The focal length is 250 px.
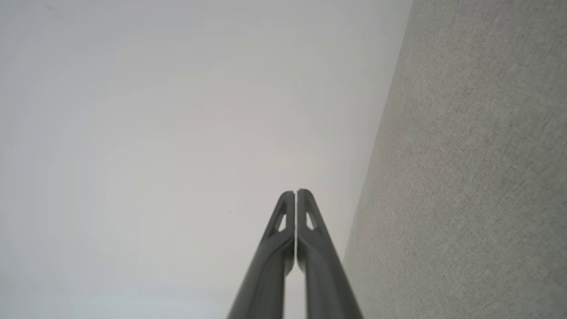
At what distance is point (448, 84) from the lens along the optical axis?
0.705 ft

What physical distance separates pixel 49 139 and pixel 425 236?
2.274 feet

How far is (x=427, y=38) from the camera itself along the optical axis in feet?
0.844

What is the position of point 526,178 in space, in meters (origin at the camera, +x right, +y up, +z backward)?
(0.142, -0.011, -0.138)

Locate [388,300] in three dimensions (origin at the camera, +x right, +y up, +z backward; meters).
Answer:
(0.139, -0.188, -0.329)

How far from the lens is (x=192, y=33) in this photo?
444 mm

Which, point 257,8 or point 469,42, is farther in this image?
point 257,8

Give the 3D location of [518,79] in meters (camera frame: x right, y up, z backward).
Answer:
(0.144, 0.049, -0.143)

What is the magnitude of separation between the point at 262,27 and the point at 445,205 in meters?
0.398

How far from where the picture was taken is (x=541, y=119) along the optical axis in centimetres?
12.9

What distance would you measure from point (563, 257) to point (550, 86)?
9.0 centimetres

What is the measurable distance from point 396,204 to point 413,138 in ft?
0.290

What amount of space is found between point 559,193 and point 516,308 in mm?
77

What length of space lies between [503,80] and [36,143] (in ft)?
2.485

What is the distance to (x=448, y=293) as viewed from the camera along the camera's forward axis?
0.674ft

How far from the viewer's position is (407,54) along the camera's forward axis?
30.9cm

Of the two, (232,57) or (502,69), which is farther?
(232,57)

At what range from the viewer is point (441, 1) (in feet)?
0.769

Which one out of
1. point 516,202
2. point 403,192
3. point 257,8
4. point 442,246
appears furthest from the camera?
point 257,8

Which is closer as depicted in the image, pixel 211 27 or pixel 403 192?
pixel 403 192

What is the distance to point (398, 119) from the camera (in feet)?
1.063

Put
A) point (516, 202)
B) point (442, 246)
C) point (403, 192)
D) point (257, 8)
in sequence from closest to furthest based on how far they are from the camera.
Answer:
point (516, 202), point (442, 246), point (403, 192), point (257, 8)

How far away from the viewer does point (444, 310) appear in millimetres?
211
